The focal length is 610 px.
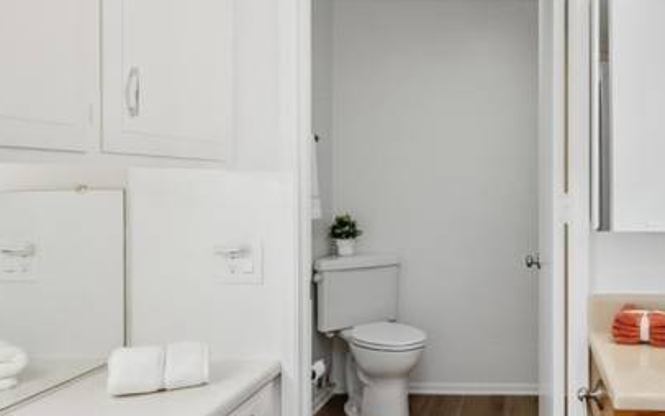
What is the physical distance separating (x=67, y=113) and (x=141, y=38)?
29 cm

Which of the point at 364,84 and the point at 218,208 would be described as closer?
the point at 218,208

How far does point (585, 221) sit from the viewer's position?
1.70 metres

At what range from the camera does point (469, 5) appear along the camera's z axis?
3.64m

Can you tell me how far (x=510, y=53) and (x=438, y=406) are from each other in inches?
85.5

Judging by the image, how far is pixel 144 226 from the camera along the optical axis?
188cm

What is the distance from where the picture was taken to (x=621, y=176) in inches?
63.3

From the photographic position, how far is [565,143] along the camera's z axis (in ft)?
6.24

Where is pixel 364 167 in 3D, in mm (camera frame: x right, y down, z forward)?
(216, -255, 3827)

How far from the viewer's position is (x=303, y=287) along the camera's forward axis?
187 cm

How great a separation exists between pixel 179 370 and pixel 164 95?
67cm

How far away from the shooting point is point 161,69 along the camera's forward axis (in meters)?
1.49

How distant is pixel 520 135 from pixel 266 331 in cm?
237

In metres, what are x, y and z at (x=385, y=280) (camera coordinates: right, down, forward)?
(0.33, 0.43, 3.62)

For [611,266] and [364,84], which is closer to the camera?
[611,266]

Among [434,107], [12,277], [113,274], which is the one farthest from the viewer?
[434,107]

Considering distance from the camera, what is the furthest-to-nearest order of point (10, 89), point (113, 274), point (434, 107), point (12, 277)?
1. point (434, 107)
2. point (113, 274)
3. point (12, 277)
4. point (10, 89)

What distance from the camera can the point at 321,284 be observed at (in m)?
3.38

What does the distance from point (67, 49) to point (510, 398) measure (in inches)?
128

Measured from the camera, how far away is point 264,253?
1827mm

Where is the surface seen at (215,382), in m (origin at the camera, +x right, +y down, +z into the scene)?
(-0.29, 0.45, 1.65)

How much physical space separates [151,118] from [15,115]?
387 mm

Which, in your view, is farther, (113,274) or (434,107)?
(434,107)
